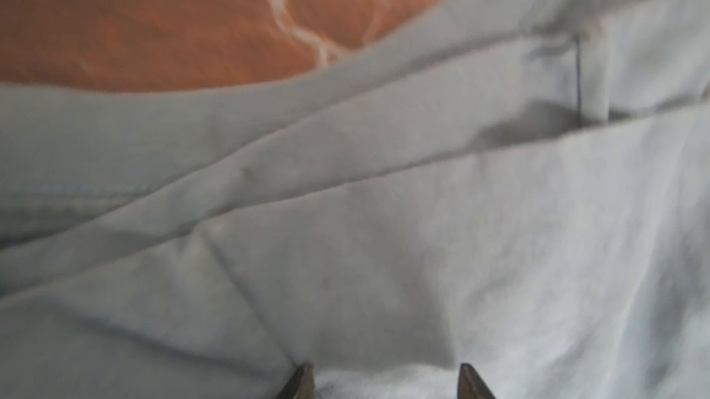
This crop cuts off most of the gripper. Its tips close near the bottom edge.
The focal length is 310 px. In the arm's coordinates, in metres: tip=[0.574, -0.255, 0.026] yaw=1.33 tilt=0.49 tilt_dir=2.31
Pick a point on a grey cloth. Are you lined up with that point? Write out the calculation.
Grey cloth: pixel (390, 217)
Spot straight below the gripper: (376, 375)
Error right in the picture ~ 0.006 m
Error up in the picture ~ 0.047 m
Picture right, in the arm's axes = (cos(yaw), sin(yaw)) = (cos(1.33), sin(1.33)) = (0.238, 0.971)
Picture up, in the arm's axes = (-sin(yaw), cos(yaw)) = (-0.971, 0.238)
Move = error right * picture right + error up * picture up = 0.006 * (0.238, 0.971) + 0.047 * (-0.971, 0.238) = (-0.044, 0.017) m
Target = tip + move = (0.574, -0.255) + (-0.044, 0.017) = (0.530, -0.238) m
Length of the move = sqrt((-0.044)**2 + 0.017**2) = 0.047 m
Lined up (within 0.02 m)? 0.047 >= 0.02, so no
